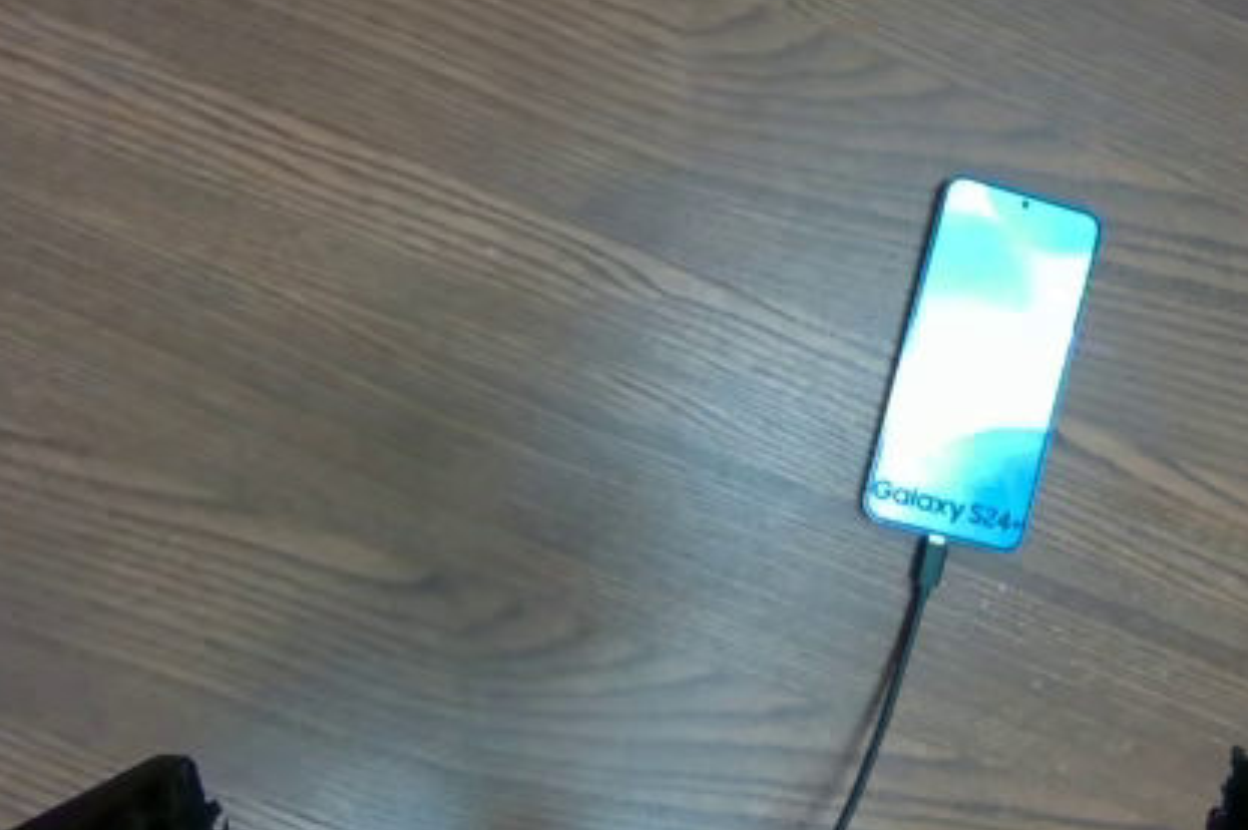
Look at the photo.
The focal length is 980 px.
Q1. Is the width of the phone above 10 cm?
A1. no

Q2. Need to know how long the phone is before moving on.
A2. 15.4 cm

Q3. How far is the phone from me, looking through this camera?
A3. 43.2 cm

